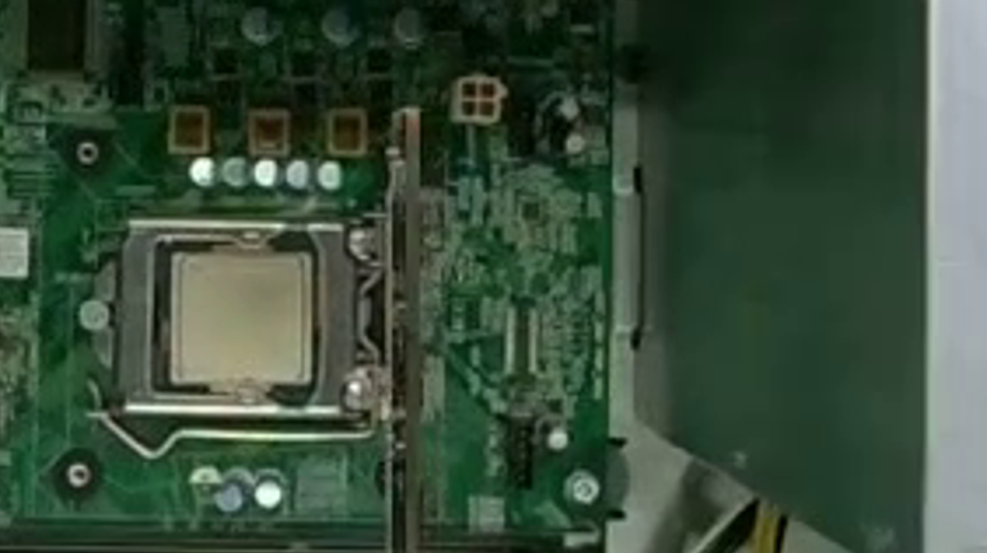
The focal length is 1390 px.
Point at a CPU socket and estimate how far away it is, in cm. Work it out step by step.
Pixel: (246, 323)
Edges: (239, 222), (239, 428)
Size in pixels = 428 - 222 = 206 px
True size ≈ 4.8 cm
Distance = focal length × true size / size in pixels = 1390 × 4.8 / 206 = 32.4 cm
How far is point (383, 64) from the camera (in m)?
0.33
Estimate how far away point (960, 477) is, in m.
0.19
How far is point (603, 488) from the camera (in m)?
0.33
